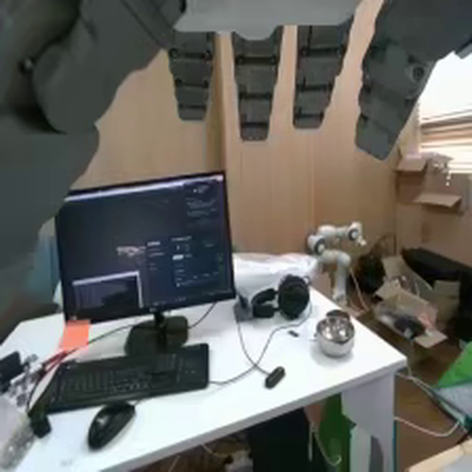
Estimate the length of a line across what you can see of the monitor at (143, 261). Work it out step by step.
Real size: about 54.0 cm
Edges: (59, 269), (231, 254)
Apparent size = sqrt((231 - 59)^2 + (269 - 254)^2) = 173 px
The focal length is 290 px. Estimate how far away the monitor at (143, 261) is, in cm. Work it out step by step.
Depth = focal length * real size / apparent size = 290 * 54.0 / 173 = 90.5 cm
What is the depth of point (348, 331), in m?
0.83
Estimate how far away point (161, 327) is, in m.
0.99
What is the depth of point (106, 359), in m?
0.85
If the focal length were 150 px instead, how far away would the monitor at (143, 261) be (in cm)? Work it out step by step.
Depth = focal length * real size / apparent size = 150 * 54.0 / 173 = 46.8 cm
